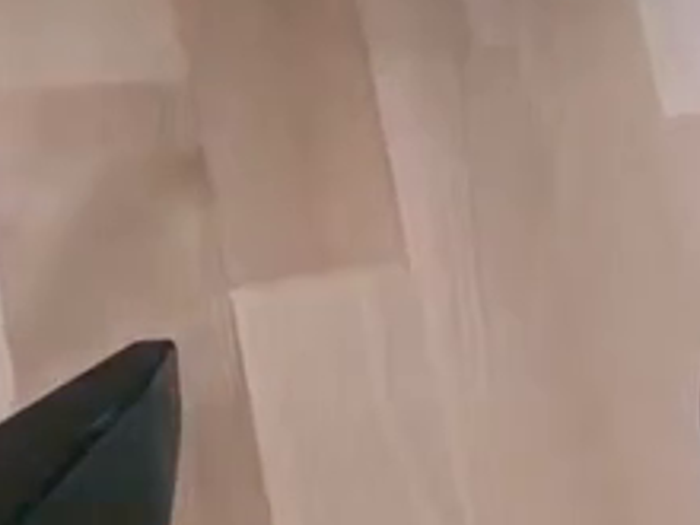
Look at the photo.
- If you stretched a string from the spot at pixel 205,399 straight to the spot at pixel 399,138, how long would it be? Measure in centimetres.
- Roughly 8.0 centimetres.
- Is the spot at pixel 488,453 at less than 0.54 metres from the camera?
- Yep.
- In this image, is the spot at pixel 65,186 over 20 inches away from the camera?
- Nope.
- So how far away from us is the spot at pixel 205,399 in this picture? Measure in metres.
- Roughly 0.219 metres.
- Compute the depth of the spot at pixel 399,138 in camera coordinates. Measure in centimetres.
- Roughly 25.4 centimetres.
